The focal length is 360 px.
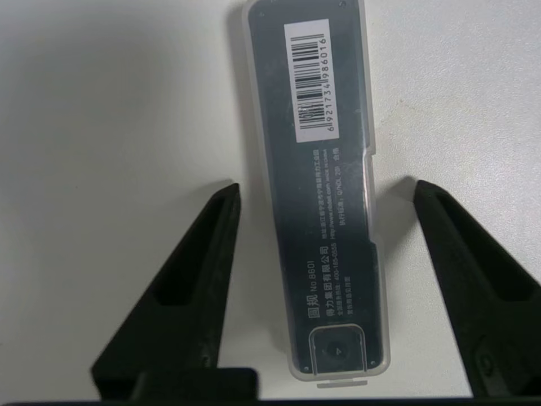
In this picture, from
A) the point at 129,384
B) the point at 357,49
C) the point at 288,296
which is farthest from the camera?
the point at 288,296

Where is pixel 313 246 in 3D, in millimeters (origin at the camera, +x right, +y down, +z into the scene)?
(14, 14, 117)

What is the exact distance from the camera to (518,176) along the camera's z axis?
11.9 centimetres

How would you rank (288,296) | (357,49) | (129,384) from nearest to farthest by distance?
(129,384) → (357,49) → (288,296)

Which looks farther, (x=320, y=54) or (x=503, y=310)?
(x=320, y=54)

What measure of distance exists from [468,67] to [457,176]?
1.40 inches

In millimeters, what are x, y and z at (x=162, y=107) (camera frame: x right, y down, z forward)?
(-37, -33, 126)

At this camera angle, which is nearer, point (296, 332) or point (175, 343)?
point (175, 343)

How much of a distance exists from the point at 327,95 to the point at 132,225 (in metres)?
0.086

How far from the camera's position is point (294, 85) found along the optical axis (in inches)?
4.20

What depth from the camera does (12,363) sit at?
0.542ft

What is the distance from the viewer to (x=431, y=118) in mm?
117

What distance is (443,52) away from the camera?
4.41 inches

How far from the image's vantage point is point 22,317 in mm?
158

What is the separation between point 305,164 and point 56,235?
4.01 inches

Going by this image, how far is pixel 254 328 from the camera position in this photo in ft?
0.481

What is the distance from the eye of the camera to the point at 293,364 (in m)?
0.129

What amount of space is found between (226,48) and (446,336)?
5.35 inches

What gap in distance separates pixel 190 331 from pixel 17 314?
125 millimetres

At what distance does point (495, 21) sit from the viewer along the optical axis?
108 mm

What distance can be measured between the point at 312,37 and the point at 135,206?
8.5 cm

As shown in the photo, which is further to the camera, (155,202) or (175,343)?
(155,202)

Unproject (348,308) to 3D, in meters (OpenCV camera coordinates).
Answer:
(0.026, 0.035, 0.121)
